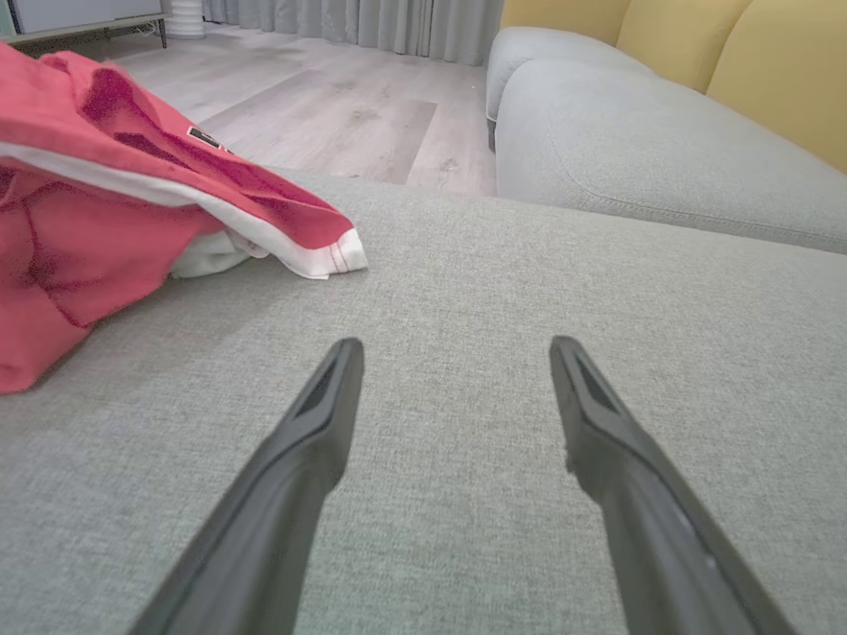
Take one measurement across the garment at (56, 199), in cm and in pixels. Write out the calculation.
Physical size ≈ 12.8 cm
Endpoints: (0, 41), (99, 319)
Size in the image = √((99 - 0)² + (319 - 41)²) = 295 px
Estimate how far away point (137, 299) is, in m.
0.22
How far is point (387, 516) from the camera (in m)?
0.15
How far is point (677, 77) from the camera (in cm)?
163.8
